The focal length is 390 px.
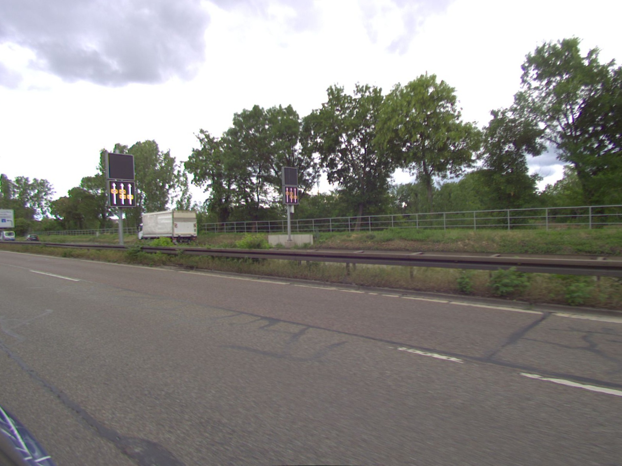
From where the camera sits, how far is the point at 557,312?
273 inches

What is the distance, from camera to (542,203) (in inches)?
1051

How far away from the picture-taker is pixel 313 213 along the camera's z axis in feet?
134

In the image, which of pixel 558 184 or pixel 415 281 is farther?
pixel 558 184

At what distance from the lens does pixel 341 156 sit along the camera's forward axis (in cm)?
4089

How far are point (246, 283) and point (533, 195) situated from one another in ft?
77.9

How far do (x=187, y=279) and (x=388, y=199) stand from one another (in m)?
27.7

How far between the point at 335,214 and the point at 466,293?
126 ft

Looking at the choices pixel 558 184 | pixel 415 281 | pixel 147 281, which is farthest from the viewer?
pixel 558 184

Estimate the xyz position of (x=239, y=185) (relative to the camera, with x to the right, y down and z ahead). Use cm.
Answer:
(-877, -573, 4784)

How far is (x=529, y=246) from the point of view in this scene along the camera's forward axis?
20018mm

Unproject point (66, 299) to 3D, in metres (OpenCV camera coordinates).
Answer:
(-6.09, 1.61, 9.81)

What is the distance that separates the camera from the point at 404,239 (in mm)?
25932

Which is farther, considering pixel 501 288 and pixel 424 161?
pixel 424 161

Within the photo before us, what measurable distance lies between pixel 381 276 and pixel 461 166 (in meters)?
22.7

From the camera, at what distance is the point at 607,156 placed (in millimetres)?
22646

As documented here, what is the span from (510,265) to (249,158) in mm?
32795

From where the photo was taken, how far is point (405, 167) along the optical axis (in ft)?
112

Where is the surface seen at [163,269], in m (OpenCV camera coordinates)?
(-6.59, 1.59, 17.52)

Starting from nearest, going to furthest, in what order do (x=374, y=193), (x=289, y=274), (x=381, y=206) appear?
1. (x=289, y=274)
2. (x=374, y=193)
3. (x=381, y=206)

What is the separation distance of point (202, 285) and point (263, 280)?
188cm

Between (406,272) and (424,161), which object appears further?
(424,161)

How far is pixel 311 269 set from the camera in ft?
40.6
